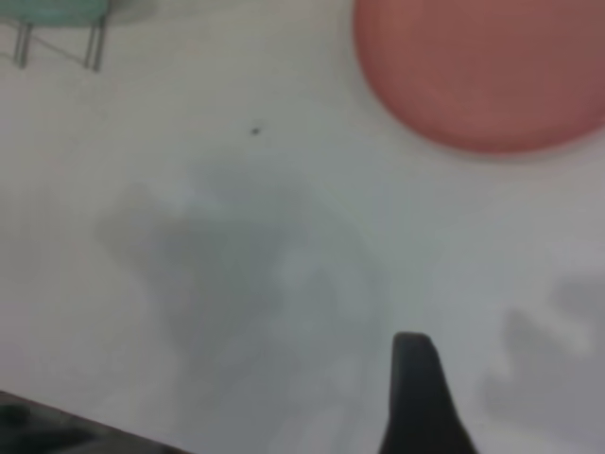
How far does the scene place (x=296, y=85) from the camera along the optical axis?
1.413 feet

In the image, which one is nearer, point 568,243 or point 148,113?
point 568,243

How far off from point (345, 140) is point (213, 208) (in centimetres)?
11.4

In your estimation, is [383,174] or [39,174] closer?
[383,174]

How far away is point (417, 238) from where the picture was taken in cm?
38.2

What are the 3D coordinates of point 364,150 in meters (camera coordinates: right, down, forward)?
(0.047, -0.057, 0.404)

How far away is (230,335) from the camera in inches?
16.56

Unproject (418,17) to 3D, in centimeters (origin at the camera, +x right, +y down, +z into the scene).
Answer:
(8.4, -14.8, 40.1)

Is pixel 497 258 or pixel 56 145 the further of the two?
pixel 56 145

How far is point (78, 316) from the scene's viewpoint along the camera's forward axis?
472mm

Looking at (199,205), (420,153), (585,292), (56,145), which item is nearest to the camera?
(585,292)

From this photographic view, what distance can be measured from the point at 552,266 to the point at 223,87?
0.271m

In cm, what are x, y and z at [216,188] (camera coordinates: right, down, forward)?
(-6.2, -3.3, 44.2)

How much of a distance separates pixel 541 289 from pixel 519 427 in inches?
3.26

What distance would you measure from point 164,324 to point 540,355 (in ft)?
0.870

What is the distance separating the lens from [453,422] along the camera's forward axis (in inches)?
3.54

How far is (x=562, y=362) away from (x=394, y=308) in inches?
4.05

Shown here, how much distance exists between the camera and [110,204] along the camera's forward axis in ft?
1.562

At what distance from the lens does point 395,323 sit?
379 millimetres

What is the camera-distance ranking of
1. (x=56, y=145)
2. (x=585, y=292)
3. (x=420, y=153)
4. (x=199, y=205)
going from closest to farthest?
(x=585, y=292), (x=420, y=153), (x=199, y=205), (x=56, y=145)

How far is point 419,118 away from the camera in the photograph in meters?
0.387

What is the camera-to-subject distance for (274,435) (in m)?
0.398

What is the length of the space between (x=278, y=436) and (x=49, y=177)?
0.969ft
